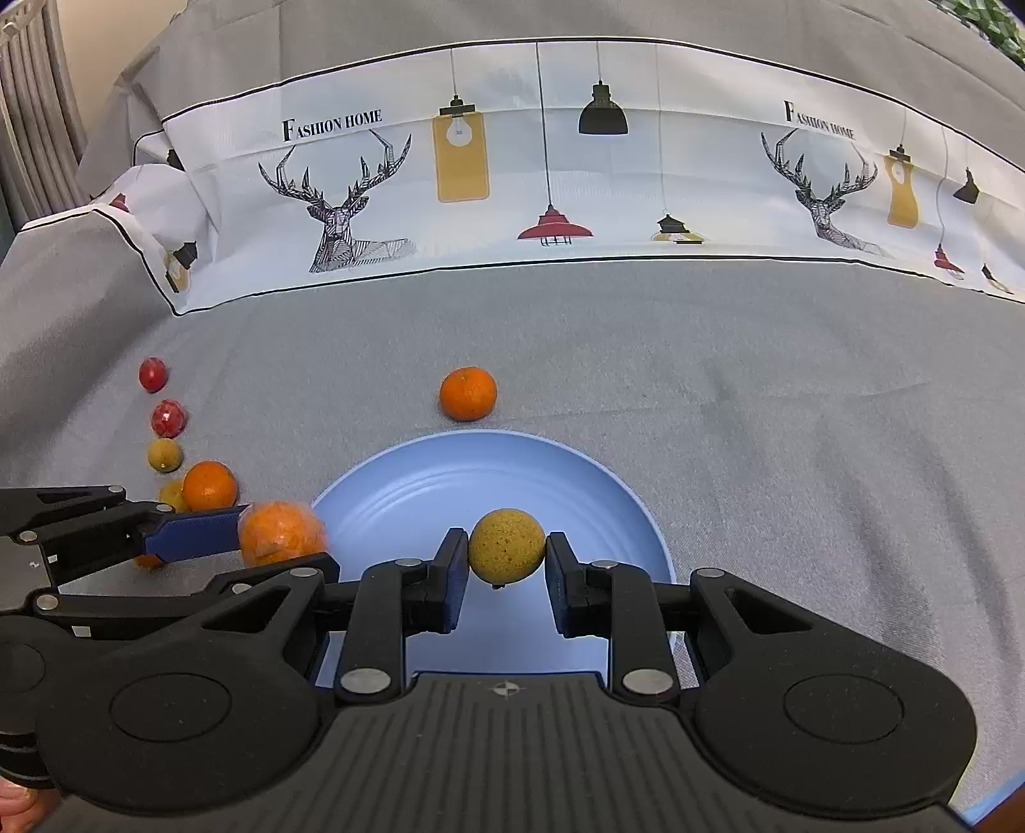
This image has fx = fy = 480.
(1) In a depth visualization where nearer surfaces are drawn brighter, which would appear brighter, the small yellow fruit at (165, 452) or the speckled yellow-green fruit at (507, 542)? Format: JSON
Solution: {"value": "the speckled yellow-green fruit"}
(2) If the wrist camera were aimed at the speckled yellow-green fruit at (507, 542), which way should it pan to aim at the small yellow fruit at (165, 452), left or right? Format: JSON
Solution: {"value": "left"}
(3) Which horizontal direction in the camera image points from the small yellow fruit at (165, 452) toward the speckled yellow-green fruit at (507, 542): right or left? Format: JSON
Solution: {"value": "right"}
(4) With only the camera's flash lighting them and equally reflective surfaces, which should I tell someone will look dimmer, the small yellow fruit at (165, 452) or the speckled yellow-green fruit at (507, 542)? Format: JSON
Solution: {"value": "the small yellow fruit"}
